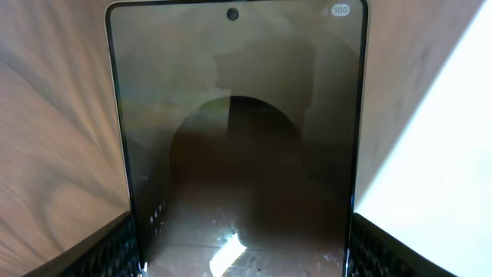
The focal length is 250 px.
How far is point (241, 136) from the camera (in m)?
0.083
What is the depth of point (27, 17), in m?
0.123
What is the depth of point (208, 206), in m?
0.088
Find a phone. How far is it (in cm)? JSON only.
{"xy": [238, 71], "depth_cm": 7.8}
